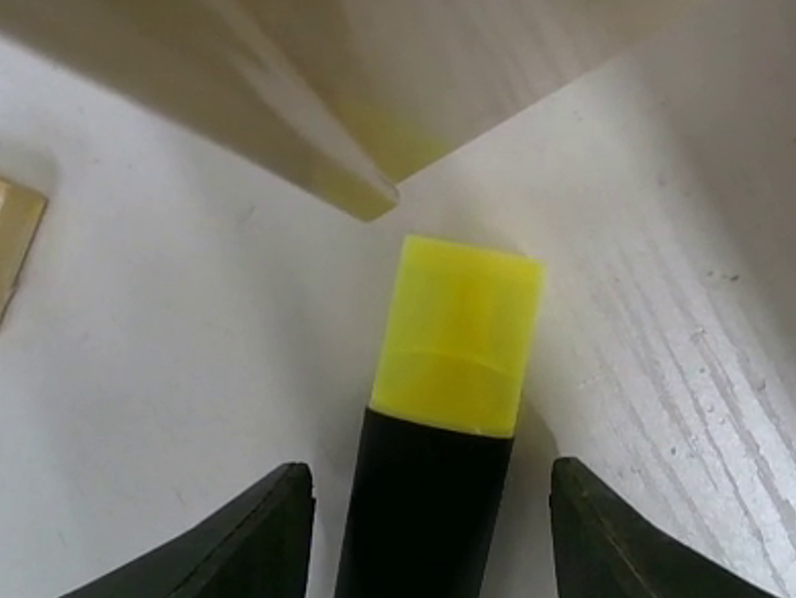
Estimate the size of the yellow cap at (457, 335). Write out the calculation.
True size ≈ 3.2 cm
Opposite edges: (440, 425), (475, 249)
Size in the image = √((475 - 440)² + (425 - 249)²) = 179 px
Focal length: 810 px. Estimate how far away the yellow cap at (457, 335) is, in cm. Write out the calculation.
Distance = focal length × true size / size in the image = 810 × 3.2 / 179 = 14.5 cm
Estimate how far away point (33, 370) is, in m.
0.16
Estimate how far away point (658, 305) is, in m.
0.15
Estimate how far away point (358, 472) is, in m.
0.15
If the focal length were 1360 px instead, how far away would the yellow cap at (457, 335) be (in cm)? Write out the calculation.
Distance = focal length × true size / size in the image = 1360 × 3.2 / 179 = 24.3 cm
